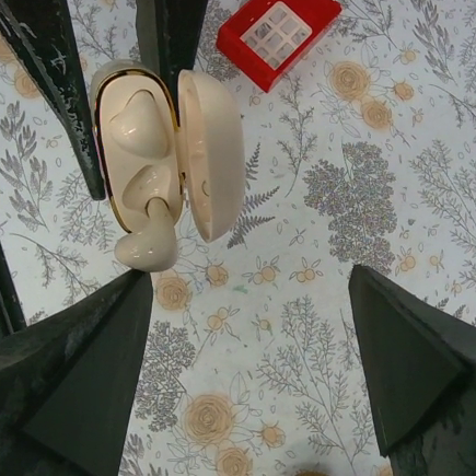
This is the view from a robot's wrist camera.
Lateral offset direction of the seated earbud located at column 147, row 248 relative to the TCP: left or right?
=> Left
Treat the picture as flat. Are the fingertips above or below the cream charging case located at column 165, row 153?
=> Below
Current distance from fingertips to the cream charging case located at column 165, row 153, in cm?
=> 4.6 cm
